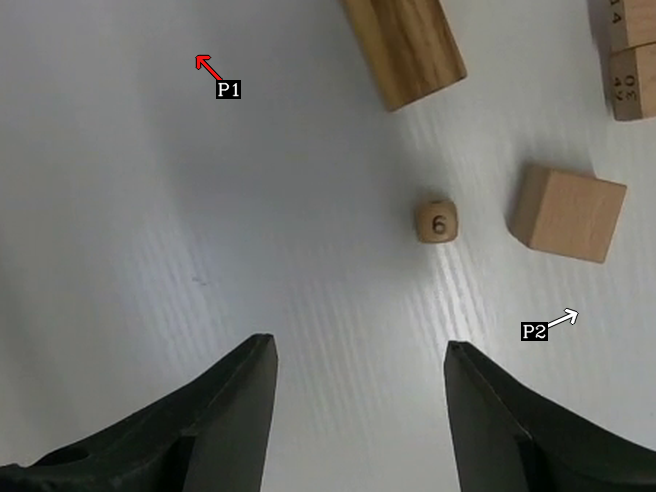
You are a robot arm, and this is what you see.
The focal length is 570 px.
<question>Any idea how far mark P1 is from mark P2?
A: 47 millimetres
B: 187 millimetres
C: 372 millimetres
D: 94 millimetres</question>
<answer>B</answer>
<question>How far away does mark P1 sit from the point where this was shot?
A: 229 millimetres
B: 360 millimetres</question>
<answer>A</answer>
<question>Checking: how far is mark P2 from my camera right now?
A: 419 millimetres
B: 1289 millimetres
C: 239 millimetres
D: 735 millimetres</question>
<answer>C</answer>
